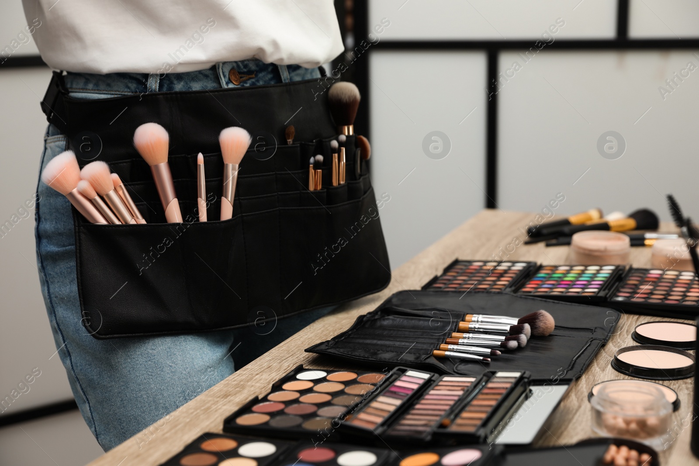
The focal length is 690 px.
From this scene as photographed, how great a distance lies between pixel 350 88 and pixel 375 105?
5.35 ft

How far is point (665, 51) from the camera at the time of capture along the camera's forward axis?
6.65 ft

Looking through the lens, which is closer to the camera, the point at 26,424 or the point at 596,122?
the point at 26,424

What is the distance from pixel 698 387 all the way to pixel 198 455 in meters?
0.40

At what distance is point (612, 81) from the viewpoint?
83.2 inches

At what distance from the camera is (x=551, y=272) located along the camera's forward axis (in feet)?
3.44

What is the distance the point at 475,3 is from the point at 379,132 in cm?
56

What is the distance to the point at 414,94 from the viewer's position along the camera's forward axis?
2426mm

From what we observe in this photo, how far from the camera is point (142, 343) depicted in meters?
0.77

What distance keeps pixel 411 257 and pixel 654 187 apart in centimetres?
89

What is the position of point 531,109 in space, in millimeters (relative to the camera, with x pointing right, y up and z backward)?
(597, 405, -2260)

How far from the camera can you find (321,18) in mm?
882

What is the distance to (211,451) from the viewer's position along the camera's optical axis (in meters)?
0.55

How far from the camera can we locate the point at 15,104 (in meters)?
1.47

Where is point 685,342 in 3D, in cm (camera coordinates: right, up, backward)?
(37, -12, -76)

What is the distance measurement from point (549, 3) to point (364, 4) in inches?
24.9

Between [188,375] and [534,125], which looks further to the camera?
[534,125]

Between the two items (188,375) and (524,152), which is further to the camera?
(524,152)

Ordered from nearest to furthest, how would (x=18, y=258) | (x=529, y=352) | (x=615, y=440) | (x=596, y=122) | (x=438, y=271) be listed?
(x=615, y=440) < (x=529, y=352) < (x=438, y=271) < (x=18, y=258) < (x=596, y=122)

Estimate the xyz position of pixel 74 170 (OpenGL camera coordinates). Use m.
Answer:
(-0.29, 0.07, -0.72)

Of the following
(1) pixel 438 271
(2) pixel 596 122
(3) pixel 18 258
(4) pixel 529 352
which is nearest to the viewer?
(4) pixel 529 352

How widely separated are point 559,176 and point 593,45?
0.42 meters

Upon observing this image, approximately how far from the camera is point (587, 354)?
73 cm
